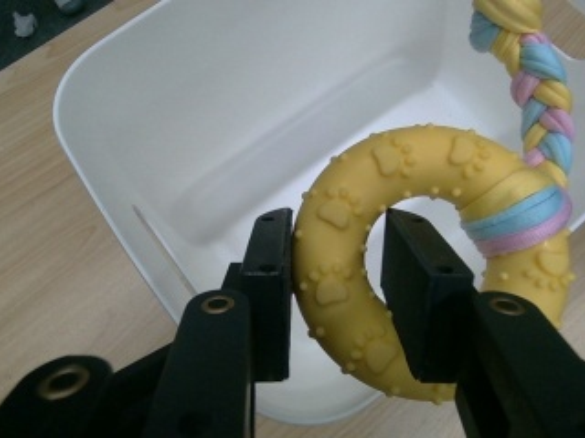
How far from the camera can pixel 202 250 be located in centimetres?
28.8

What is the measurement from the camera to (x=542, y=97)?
9.0 centimetres

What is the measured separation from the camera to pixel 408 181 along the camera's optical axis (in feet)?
0.26

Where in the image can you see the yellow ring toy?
(351, 265)

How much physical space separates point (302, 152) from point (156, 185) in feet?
0.37

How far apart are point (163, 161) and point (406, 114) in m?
0.19

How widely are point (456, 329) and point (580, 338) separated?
268mm

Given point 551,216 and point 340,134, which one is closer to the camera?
point 551,216

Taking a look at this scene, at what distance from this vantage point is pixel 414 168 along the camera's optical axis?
79mm

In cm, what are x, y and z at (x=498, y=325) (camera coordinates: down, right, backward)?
(1.7, 3.3, -6.2)

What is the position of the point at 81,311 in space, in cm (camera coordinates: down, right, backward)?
(6.5, -14.9, -28.2)

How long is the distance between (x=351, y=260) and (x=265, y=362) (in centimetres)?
2.6

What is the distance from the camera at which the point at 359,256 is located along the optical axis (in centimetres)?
8.1

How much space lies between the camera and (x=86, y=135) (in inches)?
7.04

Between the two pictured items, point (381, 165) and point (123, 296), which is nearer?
point (381, 165)

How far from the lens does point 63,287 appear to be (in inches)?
11.33

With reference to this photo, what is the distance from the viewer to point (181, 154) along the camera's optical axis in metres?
0.27

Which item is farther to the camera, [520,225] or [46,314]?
[46,314]
